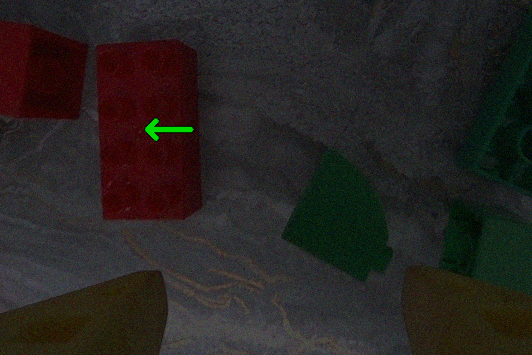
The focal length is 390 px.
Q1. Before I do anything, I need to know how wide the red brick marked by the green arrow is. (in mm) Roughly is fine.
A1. 35

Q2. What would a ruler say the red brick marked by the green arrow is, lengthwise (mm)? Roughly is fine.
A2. 62

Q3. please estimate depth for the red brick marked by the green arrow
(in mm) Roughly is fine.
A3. 138

